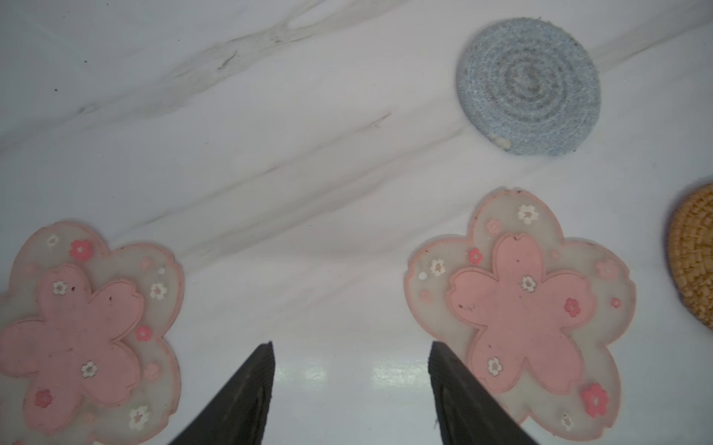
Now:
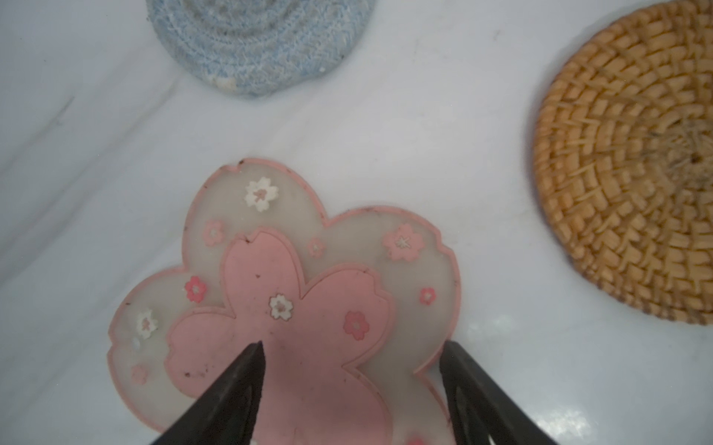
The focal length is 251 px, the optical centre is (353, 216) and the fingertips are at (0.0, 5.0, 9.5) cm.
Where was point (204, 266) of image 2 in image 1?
[482, 244]
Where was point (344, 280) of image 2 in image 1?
[570, 280]
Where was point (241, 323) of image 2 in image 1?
[501, 285]
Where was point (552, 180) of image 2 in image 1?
[679, 252]
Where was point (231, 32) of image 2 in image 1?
[513, 114]
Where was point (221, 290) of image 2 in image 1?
[492, 262]
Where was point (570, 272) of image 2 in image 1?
[680, 304]
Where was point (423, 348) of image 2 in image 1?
[609, 332]
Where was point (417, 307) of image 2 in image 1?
[609, 308]
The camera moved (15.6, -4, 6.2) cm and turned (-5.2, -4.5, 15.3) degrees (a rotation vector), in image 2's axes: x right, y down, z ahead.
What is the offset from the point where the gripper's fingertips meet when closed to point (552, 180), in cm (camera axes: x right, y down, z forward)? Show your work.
In image 1: (679, 252)
Lens distortion: small
With the camera's turn undone = (679, 252) rotated by (5.2, 4.5, -15.3) degrees = (735, 131)
Parallax in x = 735 − 552 = 183 px
Pixels from centre = 735 − 353 = 382 px
Depth = (focal length × move right − pixels from centre × move ahead) / parallax = (251 × 15.6 − 382 × 6.2) / 183 = (3915.6 − 2368.4) / 183 = 1547.2 / 183 = 8.5 cm
Right of the camera = (x − centre x) × depth / focal length = (552 − 353) × 8.5 / 251 = 6.7 cm
Down from the camera = (y − centre y) × depth / focal length = (180 − 216) × 8.5 / 251 = -1.2 cm
From the fingertips = (right, down, depth) − fingertips = (6.7, -1.2, 8.5) − (0.0, 5.0, 9.5) = (6.7, -6.2, -1.0) cm
Is that point where the fingertips would close? no
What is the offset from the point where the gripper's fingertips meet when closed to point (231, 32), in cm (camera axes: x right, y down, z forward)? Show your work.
In image 1: (513, 114)
Lens distortion: small
With the camera's turn undone = (513, 114) rotated by (5.2, 4.5, -15.3) degrees = (511, 34)
Parallax in x = 511 − 231 = 280 px
Pixels from centre = 511 − 353 = 158 px
Depth = (focal length × move right − pixels from centre × move ahead) / parallax = (251 × 15.6 − 158 × 6.2) / 280 = (3915.6 − 979.6) / 280 = 2936 / 280 = 10.5 cm
Right of the camera ≈ -5.1 cm
Down from the camera ≈ -7.3 cm
From the fingertips = (right, down, depth) − fingertips = (-5.1, -7.3, 10.5) − (0.0, 5.0, 9.5) = (-5.1, -12.3, 1.0) cm
Is that point where the fingertips would close? no
